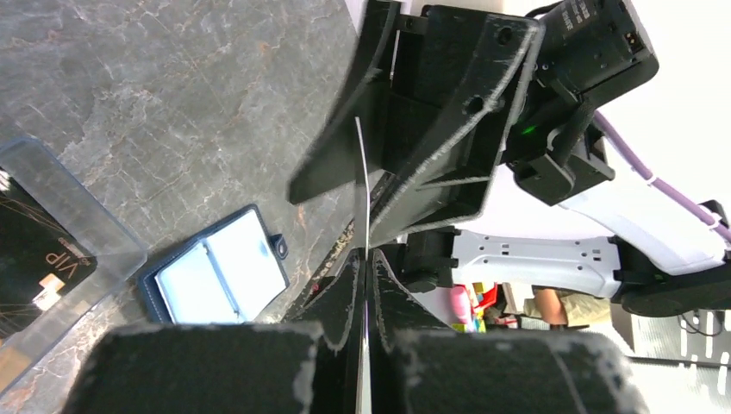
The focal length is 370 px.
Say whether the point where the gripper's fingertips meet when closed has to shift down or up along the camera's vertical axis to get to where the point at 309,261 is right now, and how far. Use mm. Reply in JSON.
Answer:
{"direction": "down", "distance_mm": 49}

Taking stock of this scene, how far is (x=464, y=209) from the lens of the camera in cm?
20.6

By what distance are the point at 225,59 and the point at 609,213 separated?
414 mm

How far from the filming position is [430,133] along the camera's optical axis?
6.88 inches

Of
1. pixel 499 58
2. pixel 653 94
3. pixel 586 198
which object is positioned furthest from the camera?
pixel 653 94

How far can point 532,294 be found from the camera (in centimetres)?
160.2

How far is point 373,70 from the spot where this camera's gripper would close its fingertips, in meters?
0.109

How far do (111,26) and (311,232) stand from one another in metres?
0.293

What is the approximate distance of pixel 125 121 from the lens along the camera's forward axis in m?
0.301

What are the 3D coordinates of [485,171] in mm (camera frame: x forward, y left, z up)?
(197, -60, 20)

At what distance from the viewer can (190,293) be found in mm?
314

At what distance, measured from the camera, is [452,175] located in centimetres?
19.2

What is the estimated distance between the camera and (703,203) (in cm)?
38.7

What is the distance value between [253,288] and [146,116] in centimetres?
18.6

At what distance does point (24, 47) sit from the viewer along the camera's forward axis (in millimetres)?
250

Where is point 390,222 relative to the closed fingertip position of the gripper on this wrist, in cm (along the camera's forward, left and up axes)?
(2.3, -1.0, 1.2)

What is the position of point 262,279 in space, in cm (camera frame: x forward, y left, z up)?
(39.2, 11.5, -7.4)

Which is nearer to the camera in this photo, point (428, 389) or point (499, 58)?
point (428, 389)

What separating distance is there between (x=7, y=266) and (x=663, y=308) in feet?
1.920

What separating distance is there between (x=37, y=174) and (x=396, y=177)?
0.814 feet

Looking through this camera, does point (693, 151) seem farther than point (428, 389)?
Yes

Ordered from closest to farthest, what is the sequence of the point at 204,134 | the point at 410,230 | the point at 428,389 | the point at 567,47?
the point at 428,389
the point at 410,230
the point at 567,47
the point at 204,134

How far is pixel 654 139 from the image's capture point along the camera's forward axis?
63.3cm

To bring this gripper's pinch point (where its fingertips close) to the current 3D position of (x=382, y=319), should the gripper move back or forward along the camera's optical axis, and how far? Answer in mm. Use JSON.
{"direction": "back", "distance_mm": 72}

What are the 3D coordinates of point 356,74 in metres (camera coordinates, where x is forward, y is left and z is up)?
(0.206, 0.009, 0.074)

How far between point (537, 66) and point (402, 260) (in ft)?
1.118

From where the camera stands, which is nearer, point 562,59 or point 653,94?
point 562,59
